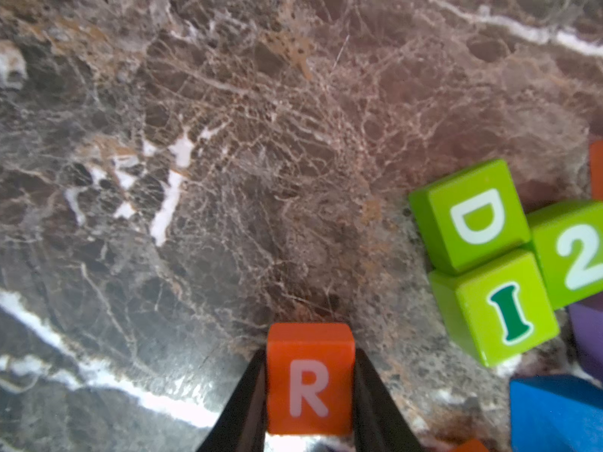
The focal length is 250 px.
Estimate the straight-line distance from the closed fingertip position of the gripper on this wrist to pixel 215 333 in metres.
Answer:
0.04

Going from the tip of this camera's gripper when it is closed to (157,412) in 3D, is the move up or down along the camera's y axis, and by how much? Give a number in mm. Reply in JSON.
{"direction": "down", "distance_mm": 18}

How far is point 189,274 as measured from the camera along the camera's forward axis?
97 millimetres

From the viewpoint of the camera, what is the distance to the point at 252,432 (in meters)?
0.07

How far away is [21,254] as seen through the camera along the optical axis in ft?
0.31

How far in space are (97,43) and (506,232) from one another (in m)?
0.16

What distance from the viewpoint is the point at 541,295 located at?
0.269 feet

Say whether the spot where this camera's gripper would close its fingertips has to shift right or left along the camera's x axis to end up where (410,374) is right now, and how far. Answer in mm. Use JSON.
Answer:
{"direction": "right", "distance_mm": 41}

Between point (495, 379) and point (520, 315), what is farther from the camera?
point (495, 379)

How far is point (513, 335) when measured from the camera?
8.2 centimetres

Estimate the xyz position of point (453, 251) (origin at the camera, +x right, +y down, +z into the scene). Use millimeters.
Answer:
(51, 8, 84)

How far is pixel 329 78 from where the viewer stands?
0.10 meters

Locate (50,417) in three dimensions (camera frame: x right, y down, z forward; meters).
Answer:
(-0.092, 0.066, 0.098)

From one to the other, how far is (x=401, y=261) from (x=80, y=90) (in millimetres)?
133

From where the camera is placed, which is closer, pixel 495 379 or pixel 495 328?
pixel 495 328

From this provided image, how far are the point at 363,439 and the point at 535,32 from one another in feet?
0.51

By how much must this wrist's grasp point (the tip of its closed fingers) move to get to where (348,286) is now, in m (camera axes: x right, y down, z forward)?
(0.016, -0.026, 0.003)

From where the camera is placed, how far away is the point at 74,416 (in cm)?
9.8

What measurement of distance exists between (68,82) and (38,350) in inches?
3.62

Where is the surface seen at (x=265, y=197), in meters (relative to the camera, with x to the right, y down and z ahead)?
(-0.014, -0.010, 0.097)

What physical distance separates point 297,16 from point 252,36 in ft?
0.06

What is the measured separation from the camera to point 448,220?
84 millimetres

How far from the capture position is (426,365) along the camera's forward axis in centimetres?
10.2

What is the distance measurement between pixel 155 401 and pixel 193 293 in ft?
0.14
